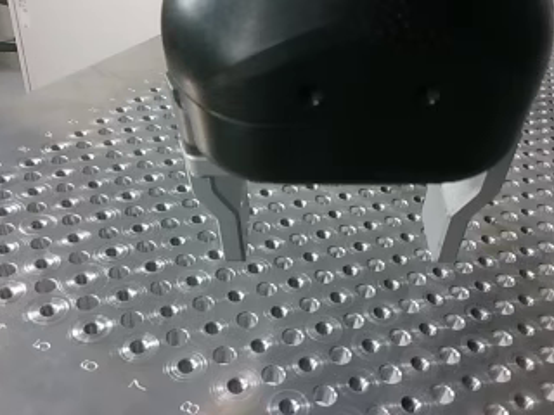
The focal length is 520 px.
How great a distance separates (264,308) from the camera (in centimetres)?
21.9

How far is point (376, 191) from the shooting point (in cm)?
30.3

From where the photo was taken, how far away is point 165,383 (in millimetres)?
185

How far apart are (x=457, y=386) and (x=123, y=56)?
14.02 inches

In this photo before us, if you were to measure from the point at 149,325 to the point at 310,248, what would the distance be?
8.6cm

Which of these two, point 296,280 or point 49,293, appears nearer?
point 49,293

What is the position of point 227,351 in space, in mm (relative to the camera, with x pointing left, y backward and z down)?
(19, -199, 55)

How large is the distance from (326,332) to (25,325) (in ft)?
0.38

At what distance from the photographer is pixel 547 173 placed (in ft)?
1.13

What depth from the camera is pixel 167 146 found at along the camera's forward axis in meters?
0.32

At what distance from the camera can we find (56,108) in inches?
13.60

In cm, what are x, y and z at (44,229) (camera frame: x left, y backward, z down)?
(10.7, -24.7, 1.0)

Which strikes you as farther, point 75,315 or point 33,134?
point 33,134

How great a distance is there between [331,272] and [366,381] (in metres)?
0.06

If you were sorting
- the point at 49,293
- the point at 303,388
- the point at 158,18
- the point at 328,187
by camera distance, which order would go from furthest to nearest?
the point at 158,18
the point at 328,187
the point at 49,293
the point at 303,388

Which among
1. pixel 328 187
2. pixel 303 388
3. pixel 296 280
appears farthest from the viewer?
pixel 328 187

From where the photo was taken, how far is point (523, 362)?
0.687ft

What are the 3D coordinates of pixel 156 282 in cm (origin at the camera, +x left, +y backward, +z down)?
(5.1, -22.5, 3.2)

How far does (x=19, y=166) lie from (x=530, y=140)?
1.108 feet

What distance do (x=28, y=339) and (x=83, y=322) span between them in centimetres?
1.9

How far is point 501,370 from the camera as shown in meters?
0.20

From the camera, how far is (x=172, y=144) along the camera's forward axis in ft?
1.06

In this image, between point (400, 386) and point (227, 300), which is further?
point (227, 300)
